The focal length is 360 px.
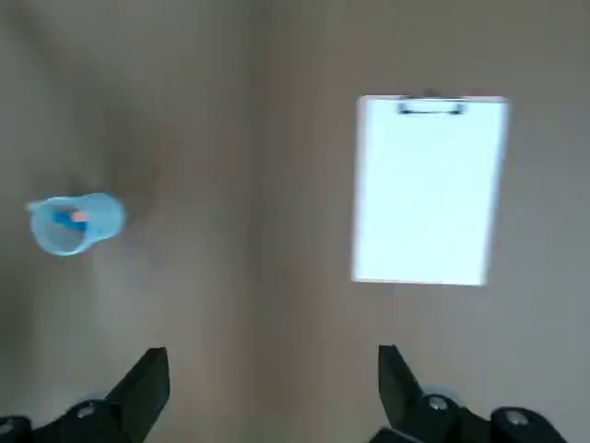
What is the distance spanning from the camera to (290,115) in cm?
57.3

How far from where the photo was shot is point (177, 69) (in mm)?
574

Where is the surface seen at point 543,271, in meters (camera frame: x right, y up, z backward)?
(0.410, -0.081, -0.587)

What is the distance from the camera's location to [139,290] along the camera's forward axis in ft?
2.134

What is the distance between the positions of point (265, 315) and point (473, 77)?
51.5 cm

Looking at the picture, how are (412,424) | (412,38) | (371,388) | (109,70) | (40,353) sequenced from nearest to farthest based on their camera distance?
(412,424) < (412,38) < (109,70) < (371,388) < (40,353)

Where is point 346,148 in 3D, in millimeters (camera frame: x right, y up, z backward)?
(80, 121, -576)

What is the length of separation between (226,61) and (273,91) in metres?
0.089

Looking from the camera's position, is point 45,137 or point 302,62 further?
point 45,137

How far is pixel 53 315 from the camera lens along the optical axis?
674mm

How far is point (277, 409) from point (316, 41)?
64.8 cm

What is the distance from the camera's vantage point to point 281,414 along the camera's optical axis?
2.206 feet

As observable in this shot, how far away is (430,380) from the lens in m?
0.637

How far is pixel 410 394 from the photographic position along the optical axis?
105mm

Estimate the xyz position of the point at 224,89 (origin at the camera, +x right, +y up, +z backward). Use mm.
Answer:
(-116, 215, -574)

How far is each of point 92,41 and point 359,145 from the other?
46.4 cm

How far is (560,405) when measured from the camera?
2.055ft

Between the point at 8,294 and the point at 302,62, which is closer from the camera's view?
the point at 302,62

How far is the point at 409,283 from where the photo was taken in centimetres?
60.9

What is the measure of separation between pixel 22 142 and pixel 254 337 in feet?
1.748

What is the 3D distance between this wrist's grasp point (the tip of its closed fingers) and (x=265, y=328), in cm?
50.9

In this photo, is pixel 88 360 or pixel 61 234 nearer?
pixel 61 234

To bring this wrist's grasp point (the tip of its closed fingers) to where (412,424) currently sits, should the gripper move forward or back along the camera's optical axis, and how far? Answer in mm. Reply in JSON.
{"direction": "back", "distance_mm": 68}

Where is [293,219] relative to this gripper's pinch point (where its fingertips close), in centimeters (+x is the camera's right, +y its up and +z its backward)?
(0.4, 6.1, -44.9)

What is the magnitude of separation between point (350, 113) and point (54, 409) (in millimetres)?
806

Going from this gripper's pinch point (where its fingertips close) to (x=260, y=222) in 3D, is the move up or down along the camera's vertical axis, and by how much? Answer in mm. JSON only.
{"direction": "up", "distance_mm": 55}

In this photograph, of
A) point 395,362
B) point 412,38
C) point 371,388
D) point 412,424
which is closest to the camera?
point 412,424
